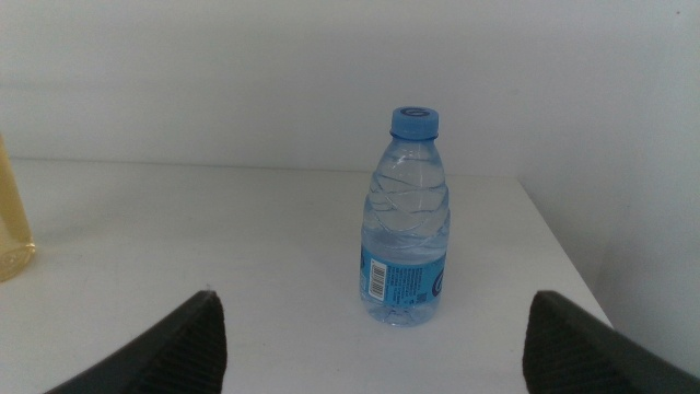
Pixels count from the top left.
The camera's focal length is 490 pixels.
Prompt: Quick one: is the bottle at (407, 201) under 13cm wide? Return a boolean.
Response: true

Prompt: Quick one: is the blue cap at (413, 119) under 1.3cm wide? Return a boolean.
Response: false

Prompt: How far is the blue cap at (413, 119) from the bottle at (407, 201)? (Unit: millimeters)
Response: About 57mm.

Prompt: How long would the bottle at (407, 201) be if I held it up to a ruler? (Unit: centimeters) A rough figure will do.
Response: I'd put the bottle at (407, 201) at 16cm.

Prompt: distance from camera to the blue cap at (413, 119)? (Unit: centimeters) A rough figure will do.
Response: Roughly 33cm from the viewpoint.

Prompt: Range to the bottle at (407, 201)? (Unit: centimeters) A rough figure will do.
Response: Estimated at 34cm.

